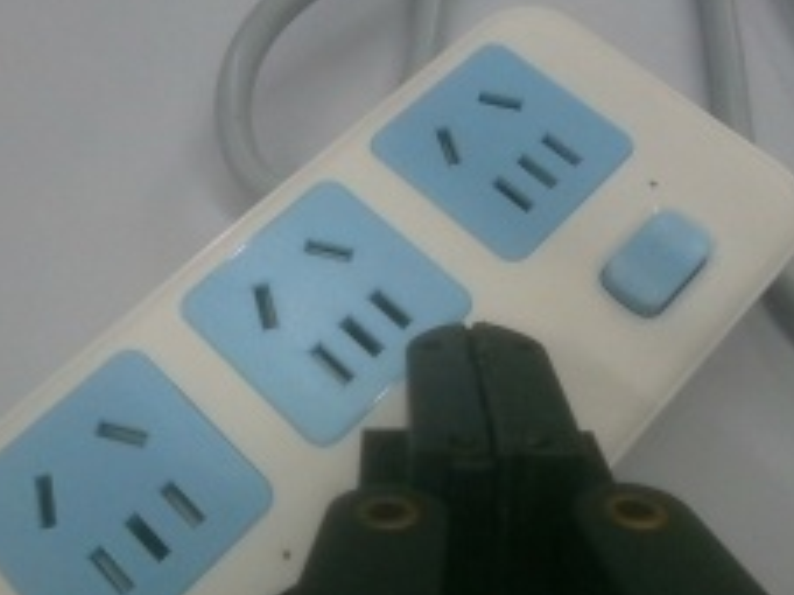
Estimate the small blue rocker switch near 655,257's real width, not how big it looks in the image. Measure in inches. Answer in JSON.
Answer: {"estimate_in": 0.5}
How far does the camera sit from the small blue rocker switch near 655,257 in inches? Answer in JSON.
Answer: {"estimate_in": 4.8}
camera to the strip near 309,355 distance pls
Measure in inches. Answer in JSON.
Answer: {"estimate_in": 4.6}
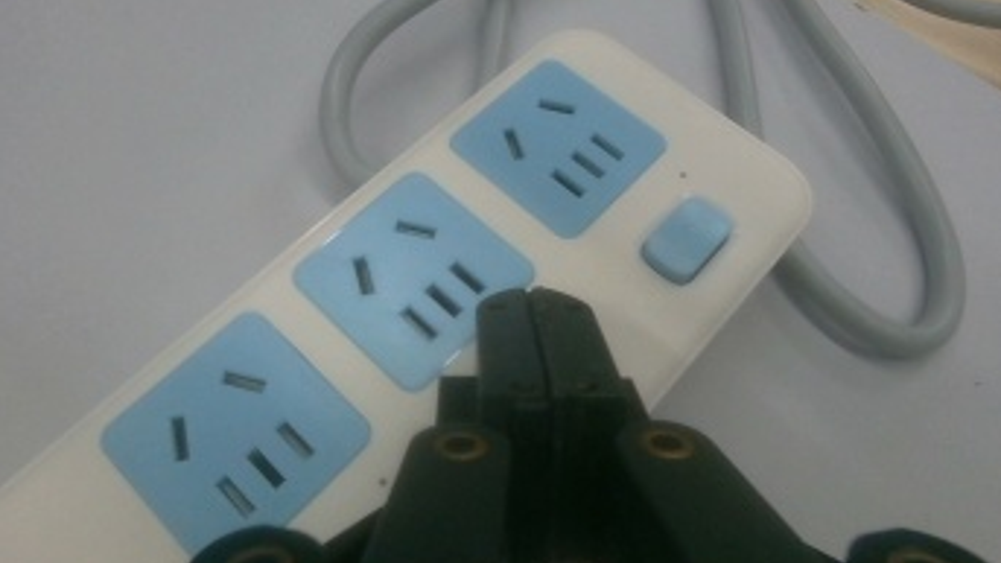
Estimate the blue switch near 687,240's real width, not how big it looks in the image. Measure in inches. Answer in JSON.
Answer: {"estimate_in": 0.4}
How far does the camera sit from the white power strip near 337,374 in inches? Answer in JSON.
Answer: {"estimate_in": 4.4}
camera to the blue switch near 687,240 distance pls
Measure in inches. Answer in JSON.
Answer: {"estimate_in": 4.8}
